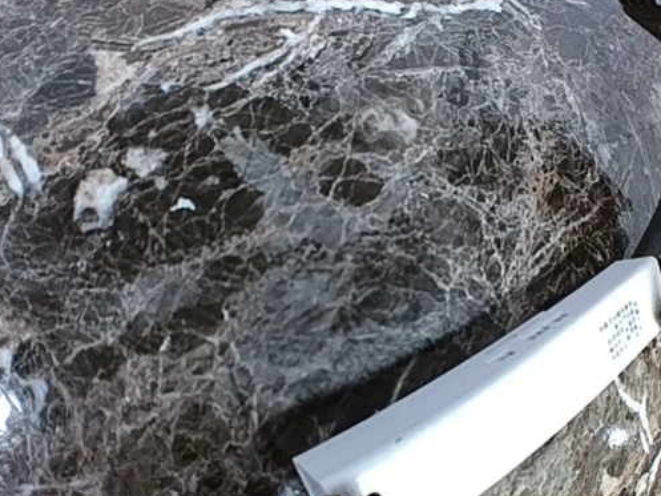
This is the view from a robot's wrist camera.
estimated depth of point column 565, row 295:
16 centimetres.
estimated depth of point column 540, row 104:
17 centimetres.
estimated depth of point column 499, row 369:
12 centimetres.
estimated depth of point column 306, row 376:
12 centimetres.
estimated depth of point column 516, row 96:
16 centimetres.
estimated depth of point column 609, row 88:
19 centimetres.
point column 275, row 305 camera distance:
12 centimetres.
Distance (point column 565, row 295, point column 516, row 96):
8 centimetres.
